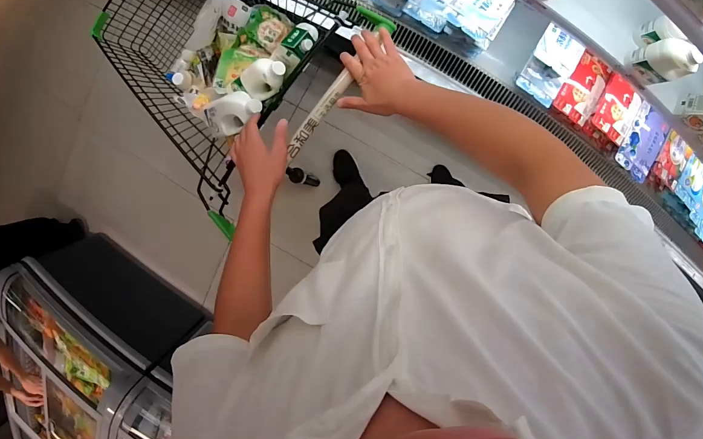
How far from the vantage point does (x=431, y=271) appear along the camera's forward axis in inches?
12.57

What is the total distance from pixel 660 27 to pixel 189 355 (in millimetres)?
1126

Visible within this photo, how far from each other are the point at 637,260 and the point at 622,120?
94.1 cm

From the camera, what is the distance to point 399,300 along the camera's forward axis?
30.2cm

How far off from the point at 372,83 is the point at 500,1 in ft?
1.660

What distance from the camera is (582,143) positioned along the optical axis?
109.1 cm

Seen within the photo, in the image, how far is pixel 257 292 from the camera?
56.7 centimetres

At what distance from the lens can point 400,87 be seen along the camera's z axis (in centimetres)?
57.6

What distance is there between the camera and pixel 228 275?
1.852 ft

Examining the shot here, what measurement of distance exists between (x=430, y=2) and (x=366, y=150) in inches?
31.48

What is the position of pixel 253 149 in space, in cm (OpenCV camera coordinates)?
(-18.1, -12.7, 66.6)

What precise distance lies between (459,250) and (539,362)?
5.98 inches

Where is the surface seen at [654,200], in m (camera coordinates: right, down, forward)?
(1.186, -0.054, 1.110)

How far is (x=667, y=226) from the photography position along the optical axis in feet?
3.861

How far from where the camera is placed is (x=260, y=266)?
0.590 meters

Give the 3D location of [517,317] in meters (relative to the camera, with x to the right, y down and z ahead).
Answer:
(0.110, 0.068, 0.227)

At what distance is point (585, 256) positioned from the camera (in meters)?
0.255
